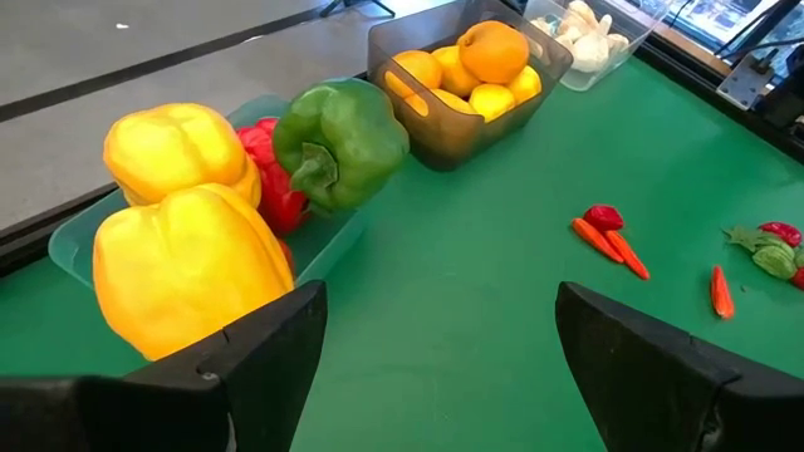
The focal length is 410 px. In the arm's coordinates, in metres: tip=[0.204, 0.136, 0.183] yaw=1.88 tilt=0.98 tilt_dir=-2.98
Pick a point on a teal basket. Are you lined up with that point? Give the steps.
Teal basket: pixel (68, 250)
Where the gripper would land if lowered vertically: (361, 428)
Offset right in the image ≈ -0.175 m
Offset up in the image ≈ 0.071 m
Image right, in the arm's axes = (cos(yaw), sin(yaw)) = (cos(1.88), sin(1.88)) = (-0.304, 0.953)
Image up, in the arm's axes = (-sin(yaw), cos(yaw)) = (-0.953, -0.304)
Move = offset right × image right + offset up × image up = -0.175 × (-0.304, 0.953) + 0.071 × (-0.953, -0.304) = (-0.014, -0.188) m
Goal = tip + move = (0.204, 0.136) + (-0.014, -0.188) = (0.190, -0.052) m
Length of the move = √((-0.014)² + (-0.188)²) = 0.189 m
Lined up (within 0.02 m)? 0.189 ≥ 0.02, so no
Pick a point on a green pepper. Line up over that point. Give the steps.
Green pepper: pixel (342, 145)
Where the gripper would land if lowered vertically: (361, 428)
Offset right in the image ≈ -0.033 m
Offset up in the image ≈ 0.122 m
Image right, in the arm's axes = (cos(yaw), sin(yaw)) = (cos(1.88), sin(1.88)) = (-0.304, 0.953)
Image up, in the arm's axes = (-sin(yaw), cos(yaw)) = (-0.953, -0.304)
Move = offset right × image right + offset up × image up = -0.033 × (-0.304, 0.953) + 0.122 × (-0.953, -0.304) = (-0.106, -0.069) m
Goal = tip + move = (0.204, 0.136) + (-0.106, -0.069) = (0.098, 0.067) m
Length of the move = √((-0.106)² + (-0.069)²) = 0.126 m
Lined up before moving (within 0.02 m)? 0.126 ≥ 0.02, so no
